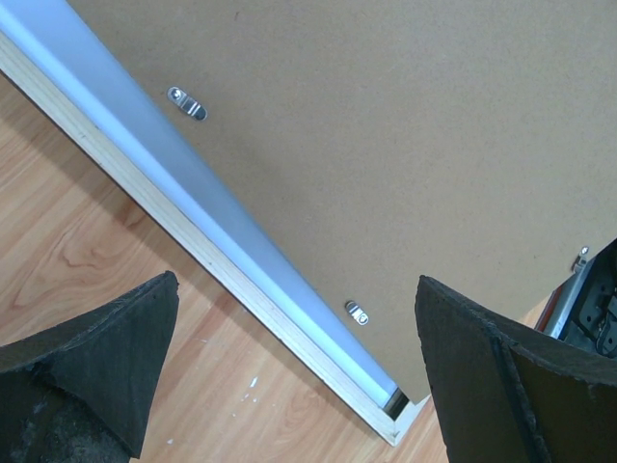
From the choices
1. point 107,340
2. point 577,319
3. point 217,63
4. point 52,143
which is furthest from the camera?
point 577,319

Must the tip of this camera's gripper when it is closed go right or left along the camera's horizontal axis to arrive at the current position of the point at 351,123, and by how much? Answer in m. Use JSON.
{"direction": "right", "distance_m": 0.030}

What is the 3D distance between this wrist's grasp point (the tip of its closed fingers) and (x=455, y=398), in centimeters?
6.3

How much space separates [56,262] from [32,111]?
0.339ft

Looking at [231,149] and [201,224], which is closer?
[231,149]

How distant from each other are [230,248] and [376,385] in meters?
0.16

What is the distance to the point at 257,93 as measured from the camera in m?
0.23

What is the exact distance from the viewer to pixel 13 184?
0.27 metres

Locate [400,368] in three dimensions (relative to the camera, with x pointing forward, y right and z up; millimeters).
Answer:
(310, 68, -102)

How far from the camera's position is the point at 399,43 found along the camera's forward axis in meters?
0.25

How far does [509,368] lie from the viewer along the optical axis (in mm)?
85

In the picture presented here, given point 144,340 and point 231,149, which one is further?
point 231,149

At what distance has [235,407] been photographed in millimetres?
307

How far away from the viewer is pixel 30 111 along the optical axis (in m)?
0.27

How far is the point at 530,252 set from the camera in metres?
0.31

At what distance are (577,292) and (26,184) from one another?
520 millimetres

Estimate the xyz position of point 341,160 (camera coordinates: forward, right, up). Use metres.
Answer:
(0.255, 0.020, 0.043)

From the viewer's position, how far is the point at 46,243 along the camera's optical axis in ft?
0.89

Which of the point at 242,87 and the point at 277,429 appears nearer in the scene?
the point at 242,87

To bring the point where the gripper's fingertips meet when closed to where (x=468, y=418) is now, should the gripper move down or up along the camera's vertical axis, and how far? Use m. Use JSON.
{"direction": "down", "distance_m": 0.028}

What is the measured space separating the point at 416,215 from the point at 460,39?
11.1 cm

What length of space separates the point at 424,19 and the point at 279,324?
21.5cm

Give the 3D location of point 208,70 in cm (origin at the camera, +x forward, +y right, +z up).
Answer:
(22.3, -5.4, 8.6)

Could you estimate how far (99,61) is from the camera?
0.25 meters

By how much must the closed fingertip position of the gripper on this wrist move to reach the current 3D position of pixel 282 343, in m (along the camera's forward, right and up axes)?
(0.151, -0.014, -0.062)

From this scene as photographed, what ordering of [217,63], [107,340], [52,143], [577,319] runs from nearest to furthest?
[107,340]
[217,63]
[52,143]
[577,319]

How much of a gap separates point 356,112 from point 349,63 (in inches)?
1.10
